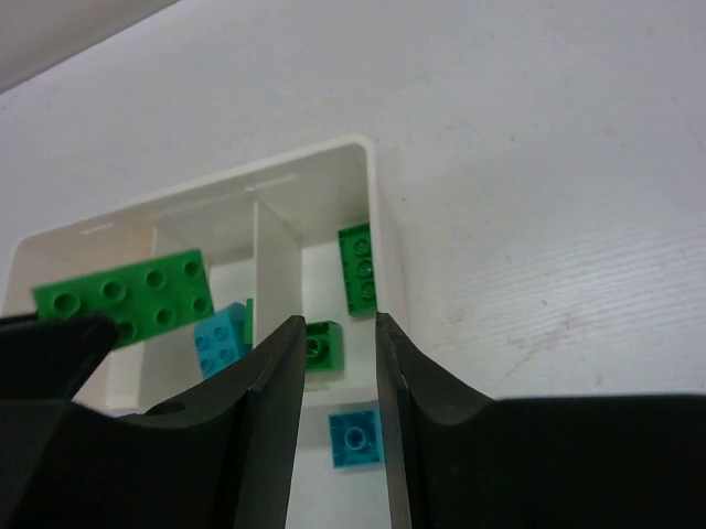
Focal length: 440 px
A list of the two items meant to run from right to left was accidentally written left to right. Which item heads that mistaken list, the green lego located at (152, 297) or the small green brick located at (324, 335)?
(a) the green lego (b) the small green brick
(a)
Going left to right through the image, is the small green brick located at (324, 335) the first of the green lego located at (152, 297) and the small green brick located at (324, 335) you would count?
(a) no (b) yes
(a)
